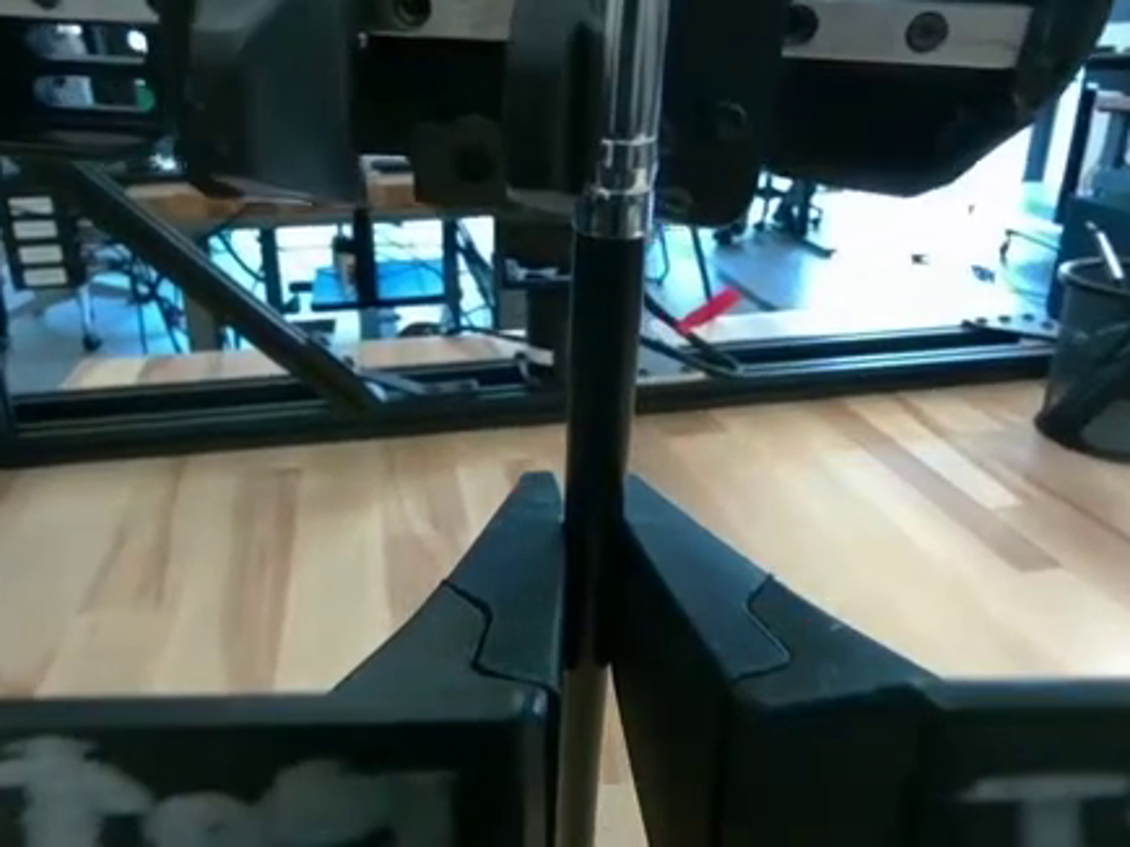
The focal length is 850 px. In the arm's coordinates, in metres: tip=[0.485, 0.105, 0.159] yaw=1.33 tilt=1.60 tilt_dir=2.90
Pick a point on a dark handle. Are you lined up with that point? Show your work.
Dark handle: pixel (596, 432)
Going straight down, the gripper lands: below the image
Offset right in the image ≈ -0.001 m
Offset up in the image ≈ -0.015 m (measured parallel to the ground, though from here the point appears above the landing spot)
Image right, in the arm's axes = (cos(yaw), sin(yaw)) = (cos(1.33), sin(1.33)) = (0.238, 0.971)
Image up, in the arm's axes = (-sin(yaw), cos(yaw)) = (-0.971, 0.238)
Move = offset right × image right + offset up × image up = -0.001 × (0.238, 0.971) + (-0.015) × (-0.971, 0.238) = (0.014, -0.005) m
Goal = tip + move = (0.485, 0.105) + (0.014, -0.005) = (0.499, 0.100) m
Length of the move = √(0.014² + (-0.005)²) = 0.015 m
Lined up (within 0.02 m)? 0.015 < 0.02, so yes
